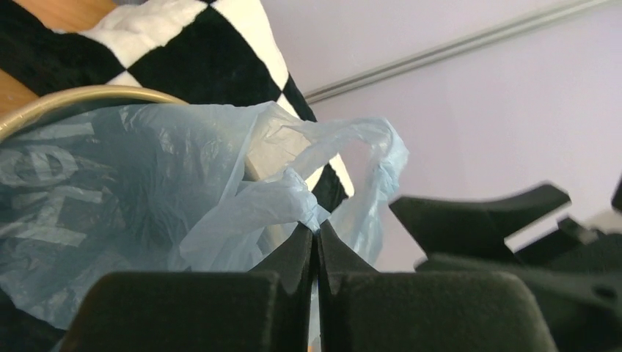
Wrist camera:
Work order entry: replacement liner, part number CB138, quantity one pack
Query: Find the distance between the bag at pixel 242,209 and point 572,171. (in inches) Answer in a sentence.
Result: It's about 28.8 in.
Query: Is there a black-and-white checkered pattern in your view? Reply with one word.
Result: Yes
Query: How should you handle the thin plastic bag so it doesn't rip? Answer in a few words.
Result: Grip gathered plastic and pull slowly.
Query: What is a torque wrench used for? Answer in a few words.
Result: Tightening bolts to a set torque.
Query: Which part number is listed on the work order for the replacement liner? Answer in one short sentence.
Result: The part number listed is CB138.
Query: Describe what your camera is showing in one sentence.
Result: My gripper is at a crumpled, pale blue translucent plastic bag in a round-rimmed container, with a black-and-white checkered cloth behind it and a pale wall to the right.
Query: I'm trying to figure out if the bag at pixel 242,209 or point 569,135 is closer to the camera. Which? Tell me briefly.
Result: Closer: the bag at pixel 242,209
